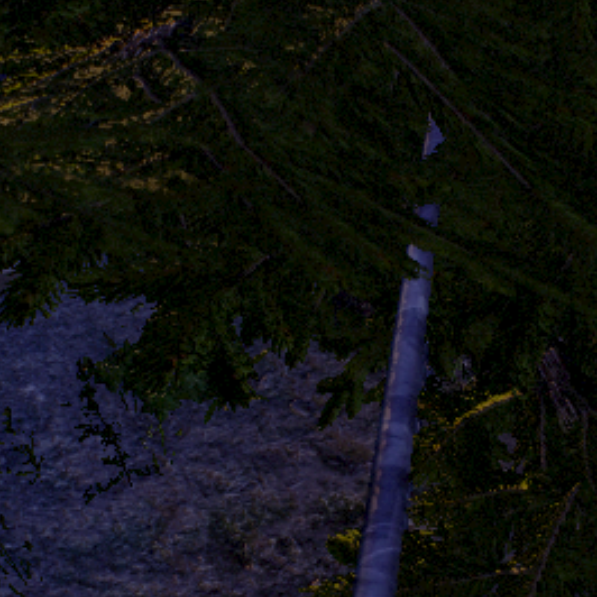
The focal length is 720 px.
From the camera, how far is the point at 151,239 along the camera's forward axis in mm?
567

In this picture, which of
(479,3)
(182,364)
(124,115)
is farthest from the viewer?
(479,3)

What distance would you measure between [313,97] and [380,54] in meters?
0.24

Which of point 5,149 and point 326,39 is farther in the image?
point 326,39

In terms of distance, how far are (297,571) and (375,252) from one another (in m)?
2.57

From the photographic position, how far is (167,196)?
26.5 inches

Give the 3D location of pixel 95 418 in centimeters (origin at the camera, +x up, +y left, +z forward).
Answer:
(-62, 98, 361)

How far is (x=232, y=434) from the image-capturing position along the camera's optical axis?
353 centimetres

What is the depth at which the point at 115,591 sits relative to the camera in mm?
2947

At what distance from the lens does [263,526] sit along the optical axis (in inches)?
124

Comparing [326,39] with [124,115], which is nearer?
[124,115]

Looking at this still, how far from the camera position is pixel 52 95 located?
1126 millimetres

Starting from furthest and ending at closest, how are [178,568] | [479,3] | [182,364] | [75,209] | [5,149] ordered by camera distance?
[178,568] > [479,3] > [182,364] > [5,149] > [75,209]

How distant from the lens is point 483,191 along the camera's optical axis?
1.02 m

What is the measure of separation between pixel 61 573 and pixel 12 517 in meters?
0.38

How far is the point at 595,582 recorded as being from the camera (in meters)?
1.19

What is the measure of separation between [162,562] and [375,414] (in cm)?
127

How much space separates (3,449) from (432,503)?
2.76 metres

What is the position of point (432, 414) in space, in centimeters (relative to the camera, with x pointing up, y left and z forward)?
(-24, -27, 140)

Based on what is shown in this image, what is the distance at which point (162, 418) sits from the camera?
3454mm

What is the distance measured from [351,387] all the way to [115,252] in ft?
7.91

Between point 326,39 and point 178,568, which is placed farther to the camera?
point 178,568

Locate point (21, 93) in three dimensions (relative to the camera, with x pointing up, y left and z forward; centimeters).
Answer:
(27, 38, 115)
